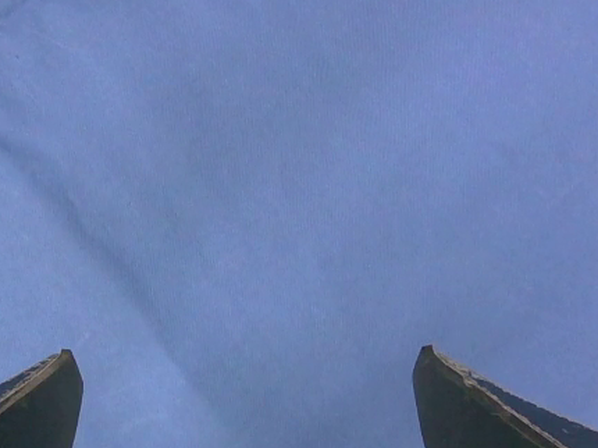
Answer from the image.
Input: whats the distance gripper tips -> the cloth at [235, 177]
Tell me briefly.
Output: 124 mm in a straight line.
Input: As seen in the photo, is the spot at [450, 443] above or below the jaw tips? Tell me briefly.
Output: The spot at [450, 443] appears below the jaw tips in the photo.
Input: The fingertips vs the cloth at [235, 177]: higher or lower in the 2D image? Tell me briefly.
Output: The fingertips are lower in the 2D image.
